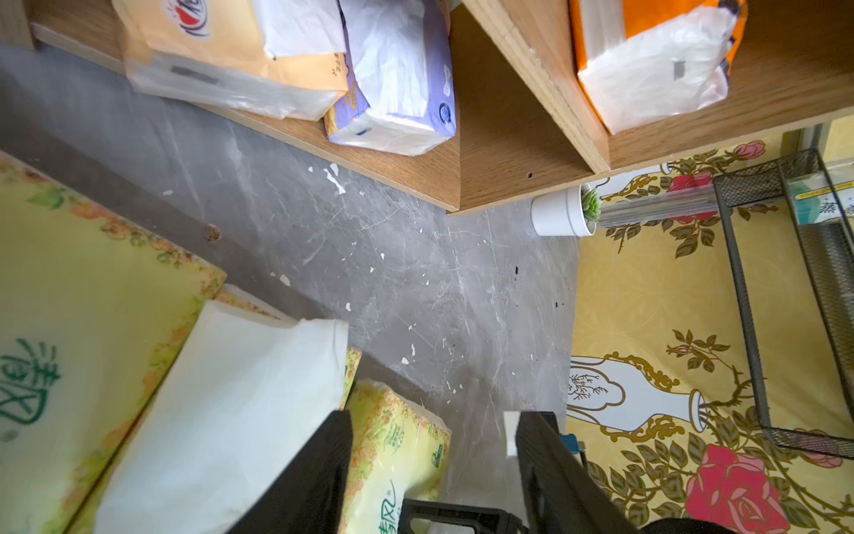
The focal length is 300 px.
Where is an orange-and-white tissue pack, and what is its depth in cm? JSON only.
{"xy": [654, 49], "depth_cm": 16.3}
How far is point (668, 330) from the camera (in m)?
0.61
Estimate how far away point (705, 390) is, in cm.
53.3
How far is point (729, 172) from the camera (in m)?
0.63
